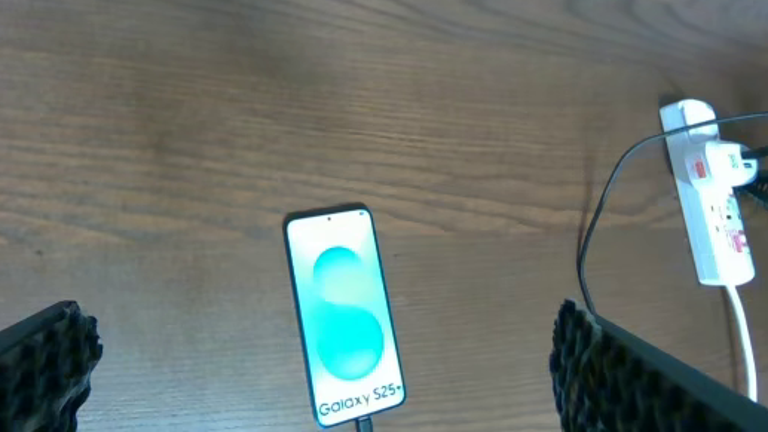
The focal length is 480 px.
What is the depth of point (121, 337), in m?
0.330
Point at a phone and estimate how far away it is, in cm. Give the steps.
Position in the image: (343, 311)
Endpoints: (299, 321), (388, 306)
Size in the image = √((388 − 299)² + (321 − 306)²) = 90 px
Physical size ≈ 7.4 cm
Distance from the camera = focal length × physical size ÷ size in the image = 480 × 7.4 ÷ 90 = 39.5 cm
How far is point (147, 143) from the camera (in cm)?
36.5
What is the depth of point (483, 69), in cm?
49.0
